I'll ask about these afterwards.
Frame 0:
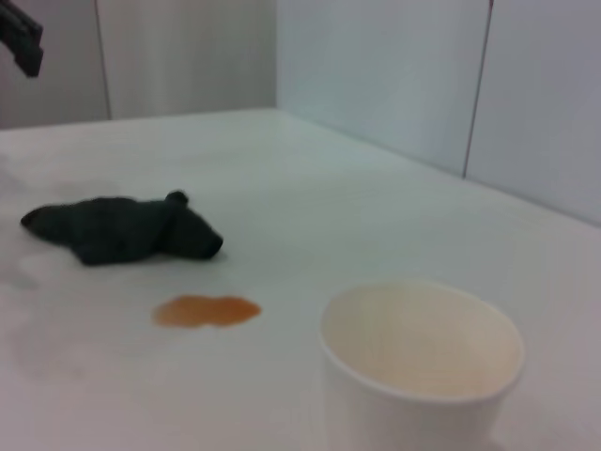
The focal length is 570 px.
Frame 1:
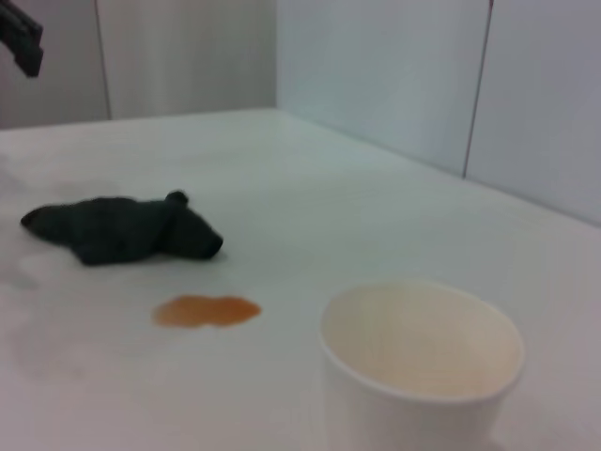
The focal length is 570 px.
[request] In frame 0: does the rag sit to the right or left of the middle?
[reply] Left.
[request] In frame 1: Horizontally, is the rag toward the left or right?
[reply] Left.
